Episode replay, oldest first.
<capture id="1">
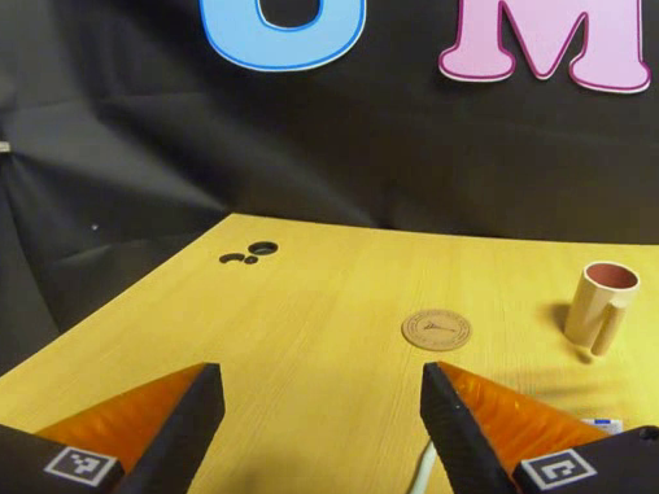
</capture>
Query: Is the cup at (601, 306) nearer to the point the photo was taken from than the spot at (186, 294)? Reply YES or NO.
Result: YES
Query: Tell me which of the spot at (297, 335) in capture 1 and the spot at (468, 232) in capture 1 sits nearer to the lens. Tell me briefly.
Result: The spot at (297, 335) in capture 1 is nearer.
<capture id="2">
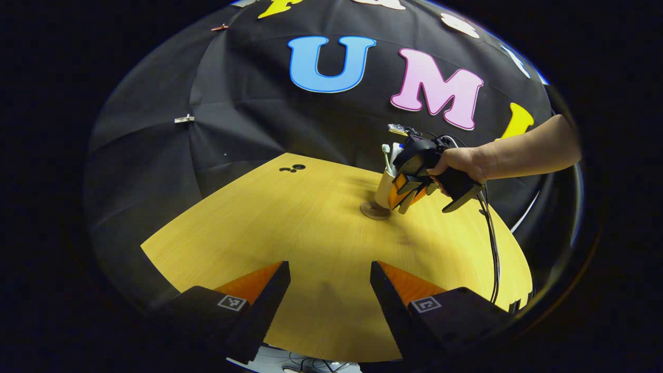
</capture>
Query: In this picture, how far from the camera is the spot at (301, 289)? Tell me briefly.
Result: It's 21.8 cm away.
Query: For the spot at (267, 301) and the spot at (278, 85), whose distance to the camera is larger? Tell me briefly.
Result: Farther: the spot at (278, 85)
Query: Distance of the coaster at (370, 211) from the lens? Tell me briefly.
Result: Looks like 45.8 cm.
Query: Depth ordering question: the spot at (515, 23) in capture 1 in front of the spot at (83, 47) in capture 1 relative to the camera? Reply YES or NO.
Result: YES
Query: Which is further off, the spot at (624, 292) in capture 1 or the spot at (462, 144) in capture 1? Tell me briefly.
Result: The spot at (462, 144) in capture 1 is the farther one.
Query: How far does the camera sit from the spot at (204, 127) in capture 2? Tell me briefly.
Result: Roughly 52.0 cm from the viewpoint.
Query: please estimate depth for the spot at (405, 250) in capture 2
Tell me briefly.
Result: Roughly 33.1 cm from the viewpoint.
